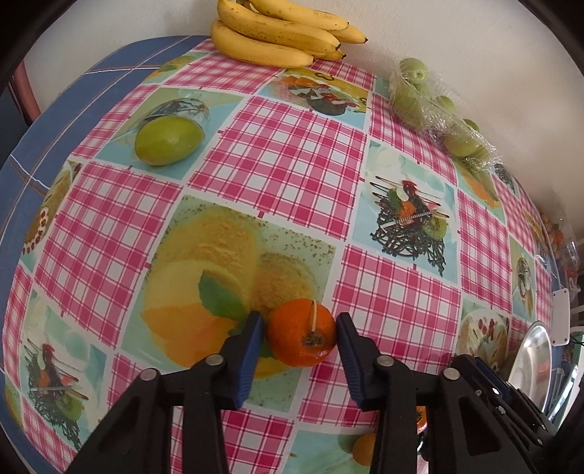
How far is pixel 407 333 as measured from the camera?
13.6 cm

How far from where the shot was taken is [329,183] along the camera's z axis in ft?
0.554

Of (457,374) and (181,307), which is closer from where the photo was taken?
(457,374)

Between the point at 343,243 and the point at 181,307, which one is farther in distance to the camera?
the point at 343,243

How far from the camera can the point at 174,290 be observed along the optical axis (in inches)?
4.74

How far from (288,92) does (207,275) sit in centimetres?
20.1

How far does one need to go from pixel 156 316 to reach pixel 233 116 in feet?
0.564

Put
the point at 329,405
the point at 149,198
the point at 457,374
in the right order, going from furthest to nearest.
the point at 149,198, the point at 329,405, the point at 457,374

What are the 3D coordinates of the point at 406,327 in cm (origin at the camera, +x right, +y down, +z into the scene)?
(8.1, 6.3, 13.7)

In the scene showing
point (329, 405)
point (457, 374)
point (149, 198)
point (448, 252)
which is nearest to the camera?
point (457, 374)

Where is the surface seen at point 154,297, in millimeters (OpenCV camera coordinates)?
(-84, 35, 116)

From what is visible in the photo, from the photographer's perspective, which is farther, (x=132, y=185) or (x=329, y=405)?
(x=132, y=185)

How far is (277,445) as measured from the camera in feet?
0.304

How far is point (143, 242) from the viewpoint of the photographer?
0.127 meters

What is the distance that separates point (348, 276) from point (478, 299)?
0.149 metres

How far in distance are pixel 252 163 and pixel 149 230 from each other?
0.291ft

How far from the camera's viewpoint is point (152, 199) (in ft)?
0.456

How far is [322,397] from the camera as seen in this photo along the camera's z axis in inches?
4.34

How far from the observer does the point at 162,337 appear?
108 mm

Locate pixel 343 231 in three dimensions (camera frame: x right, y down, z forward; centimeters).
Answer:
(3.6, -0.4, 15.5)

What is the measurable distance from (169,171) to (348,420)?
0.214 m

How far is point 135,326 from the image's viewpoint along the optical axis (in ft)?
0.348

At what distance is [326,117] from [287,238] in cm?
13.6
